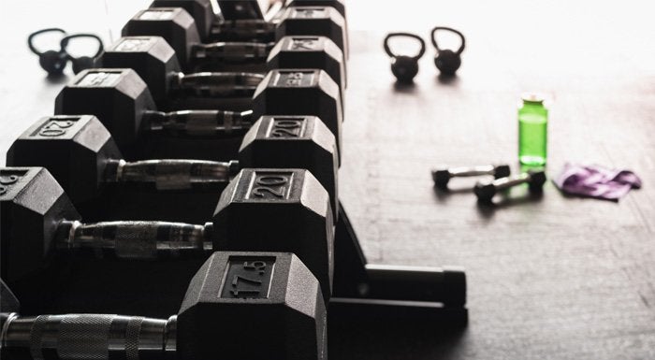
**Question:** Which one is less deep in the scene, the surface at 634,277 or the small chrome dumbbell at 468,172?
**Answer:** the surface at 634,277

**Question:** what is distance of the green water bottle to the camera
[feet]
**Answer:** It's about 11 feet away.

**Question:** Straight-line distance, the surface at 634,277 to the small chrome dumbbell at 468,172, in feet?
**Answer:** 2 feet or so.

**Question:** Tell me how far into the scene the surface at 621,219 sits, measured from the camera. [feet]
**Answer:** It's roughly 10 feet from the lens.

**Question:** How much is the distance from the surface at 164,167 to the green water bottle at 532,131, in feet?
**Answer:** The distance is about 6 feet.

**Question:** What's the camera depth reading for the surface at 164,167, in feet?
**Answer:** The depth is 6 feet.

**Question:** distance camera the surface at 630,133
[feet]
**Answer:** Roughly 12 feet.

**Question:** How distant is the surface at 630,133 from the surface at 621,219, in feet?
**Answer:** Somewhere around 2 feet.

